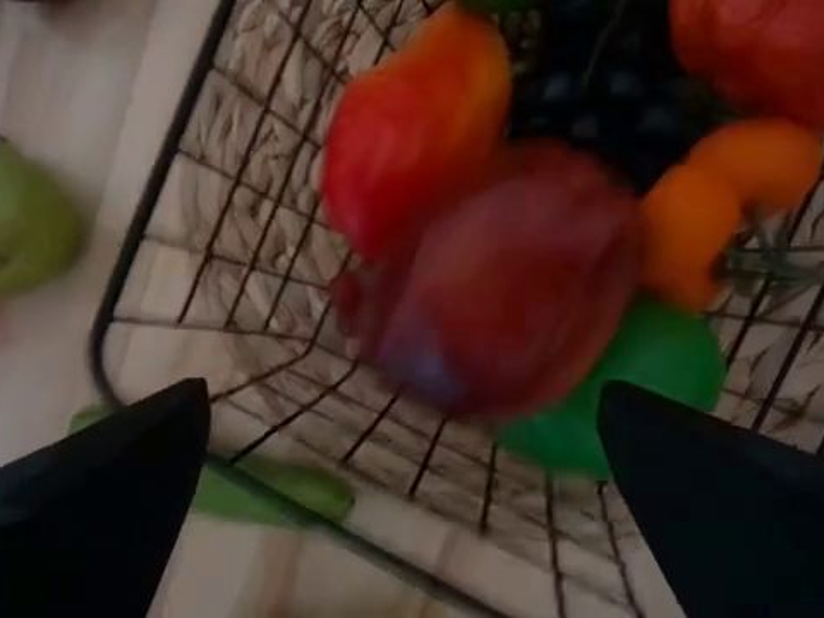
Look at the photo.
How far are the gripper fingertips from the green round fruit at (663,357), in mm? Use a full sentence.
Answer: The separation between the fingertips and the green round fruit at (663,357) measures 130 mm.
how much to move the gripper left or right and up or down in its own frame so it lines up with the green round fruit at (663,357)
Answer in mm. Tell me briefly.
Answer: Move 96 mm right and 27 mm down.
